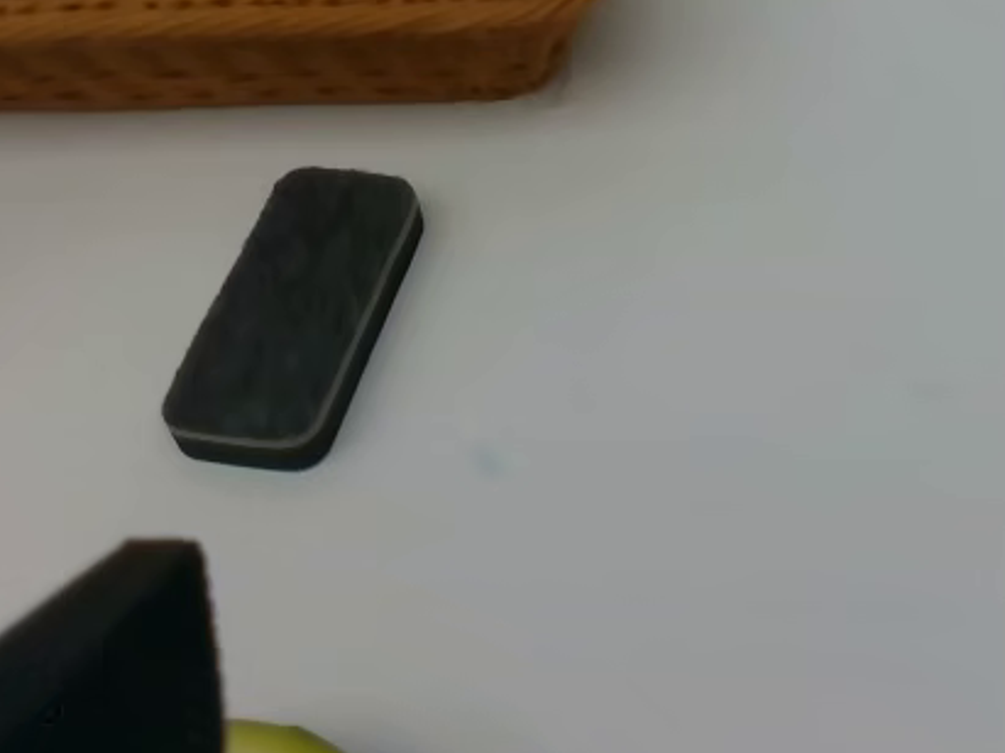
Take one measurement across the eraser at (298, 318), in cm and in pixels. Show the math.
Real span ≈ 5.3 cm
Endpoints: (224, 286), (370, 349)
Span in pixels = √((370 - 224)² + (349 - 286)²) = 159 px
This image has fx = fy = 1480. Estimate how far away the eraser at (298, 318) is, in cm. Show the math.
Distance from the camera = focal length · real span / span in pixels = 1480 · 5.3 / 159 = 49.3 cm
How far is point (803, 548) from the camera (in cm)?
42.2
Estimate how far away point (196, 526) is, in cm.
43.7
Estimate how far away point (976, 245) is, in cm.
49.9
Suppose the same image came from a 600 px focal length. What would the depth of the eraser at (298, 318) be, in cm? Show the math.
Distance from the camera = focal length · real span / span in pixels = 600 · 5.3 / 159 = 20.0 cm
